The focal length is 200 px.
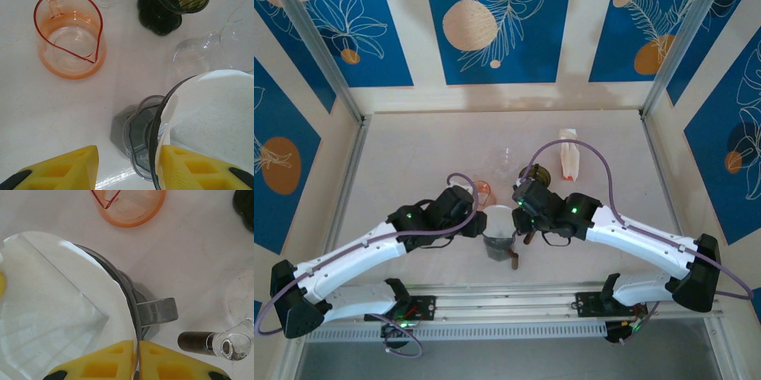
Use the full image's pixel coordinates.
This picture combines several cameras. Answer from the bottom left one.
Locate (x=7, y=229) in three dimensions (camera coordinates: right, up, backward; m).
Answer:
(-0.212, 0.098, -0.356)

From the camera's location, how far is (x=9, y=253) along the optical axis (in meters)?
0.12

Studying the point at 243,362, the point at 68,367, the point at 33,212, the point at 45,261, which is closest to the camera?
the point at 68,367

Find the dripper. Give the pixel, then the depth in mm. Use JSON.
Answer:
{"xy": [158, 312], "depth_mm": 116}

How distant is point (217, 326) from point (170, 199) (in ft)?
0.61

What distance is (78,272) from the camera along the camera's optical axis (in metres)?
0.12

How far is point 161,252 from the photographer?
0.28 metres

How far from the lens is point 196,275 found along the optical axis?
10.23 inches

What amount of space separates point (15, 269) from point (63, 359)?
6.7cm

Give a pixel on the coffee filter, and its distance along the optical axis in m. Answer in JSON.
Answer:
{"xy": [48, 309], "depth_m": 0.134}

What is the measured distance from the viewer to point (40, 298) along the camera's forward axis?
13.1cm

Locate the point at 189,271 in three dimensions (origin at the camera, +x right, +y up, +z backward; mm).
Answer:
(83, 18, -263)

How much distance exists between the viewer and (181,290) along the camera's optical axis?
10.39 inches

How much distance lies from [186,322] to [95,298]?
0.17 m

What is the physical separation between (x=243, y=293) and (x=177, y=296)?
0.08m

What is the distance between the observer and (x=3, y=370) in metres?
0.14

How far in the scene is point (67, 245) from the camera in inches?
4.20

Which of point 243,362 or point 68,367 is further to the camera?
point 243,362

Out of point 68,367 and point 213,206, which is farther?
point 213,206
